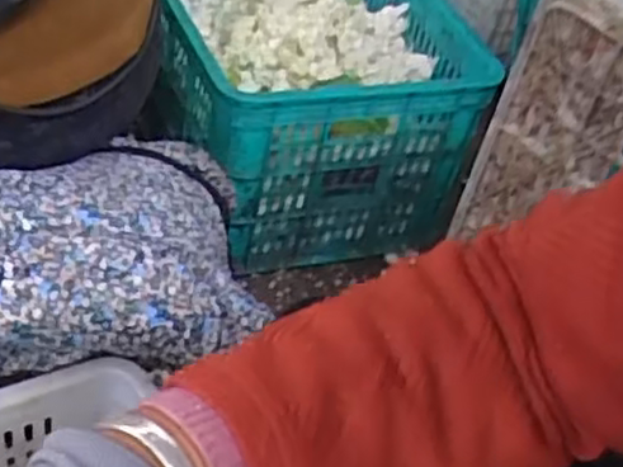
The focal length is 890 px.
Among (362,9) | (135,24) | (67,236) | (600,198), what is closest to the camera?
(600,198)

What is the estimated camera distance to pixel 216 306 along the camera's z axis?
0.60 meters

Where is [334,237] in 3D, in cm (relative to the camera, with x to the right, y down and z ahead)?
(2.9, 0.8, 119.6)

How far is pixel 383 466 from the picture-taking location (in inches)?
12.72

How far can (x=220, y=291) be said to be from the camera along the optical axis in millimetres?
610

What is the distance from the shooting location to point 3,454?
656mm

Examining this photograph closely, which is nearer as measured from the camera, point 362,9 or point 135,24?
point 135,24

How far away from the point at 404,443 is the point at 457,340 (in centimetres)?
4.3

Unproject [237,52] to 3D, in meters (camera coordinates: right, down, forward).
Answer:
(-0.093, -0.221, 1.132)

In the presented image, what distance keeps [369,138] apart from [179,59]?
258 mm

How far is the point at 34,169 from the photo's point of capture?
656 millimetres

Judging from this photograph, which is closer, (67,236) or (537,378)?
(537,378)

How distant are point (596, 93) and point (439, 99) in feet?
1.16

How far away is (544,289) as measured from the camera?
33.8 cm

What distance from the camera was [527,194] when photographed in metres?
0.82

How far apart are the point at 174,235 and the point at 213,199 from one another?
5.15 inches

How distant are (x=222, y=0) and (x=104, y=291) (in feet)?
2.54

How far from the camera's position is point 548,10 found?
2.453 ft

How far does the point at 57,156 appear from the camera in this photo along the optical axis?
66.9cm

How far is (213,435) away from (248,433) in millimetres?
11

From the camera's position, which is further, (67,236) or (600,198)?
(67,236)

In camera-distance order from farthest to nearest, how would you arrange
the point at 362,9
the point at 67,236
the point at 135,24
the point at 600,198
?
1. the point at 362,9
2. the point at 135,24
3. the point at 67,236
4. the point at 600,198

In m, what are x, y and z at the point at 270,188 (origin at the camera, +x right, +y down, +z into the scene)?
(-0.050, -0.052, 1.072)
